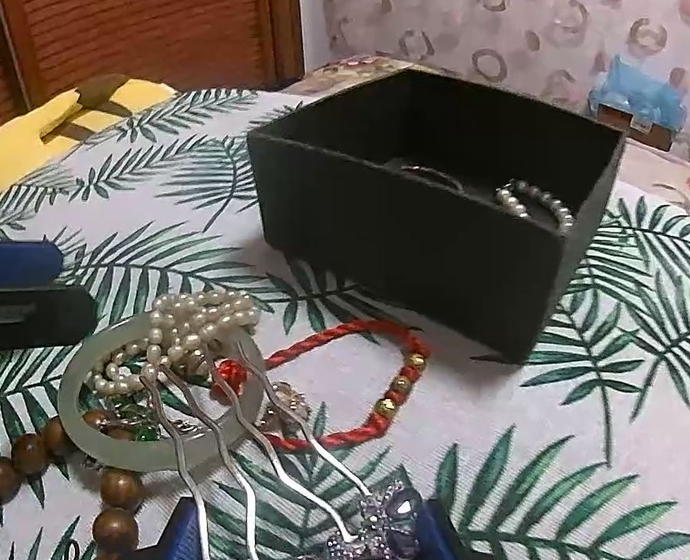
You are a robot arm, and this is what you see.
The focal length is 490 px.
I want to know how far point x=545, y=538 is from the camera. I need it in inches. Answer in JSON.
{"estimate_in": 4.6}
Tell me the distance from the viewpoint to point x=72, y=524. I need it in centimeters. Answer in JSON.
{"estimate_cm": 11.9}
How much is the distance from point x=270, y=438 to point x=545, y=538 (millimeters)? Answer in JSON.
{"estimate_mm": 89}
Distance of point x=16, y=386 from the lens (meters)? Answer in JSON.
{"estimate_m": 0.164}
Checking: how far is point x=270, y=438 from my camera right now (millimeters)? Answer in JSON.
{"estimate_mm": 143}
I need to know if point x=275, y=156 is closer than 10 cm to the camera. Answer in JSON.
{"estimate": false}
